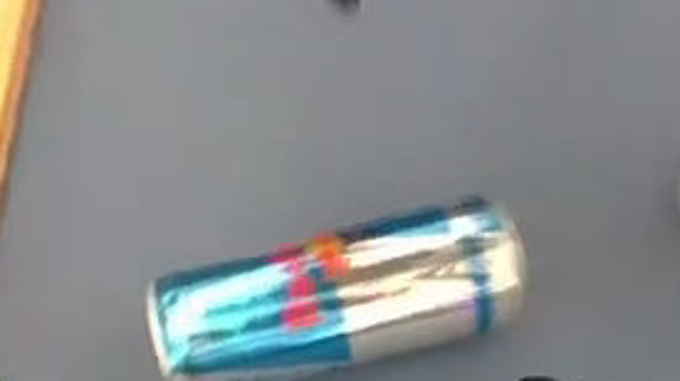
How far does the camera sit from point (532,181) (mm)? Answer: 367 mm
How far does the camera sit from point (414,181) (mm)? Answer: 369 mm
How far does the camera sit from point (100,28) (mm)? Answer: 434 mm
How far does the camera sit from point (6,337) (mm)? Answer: 329 mm
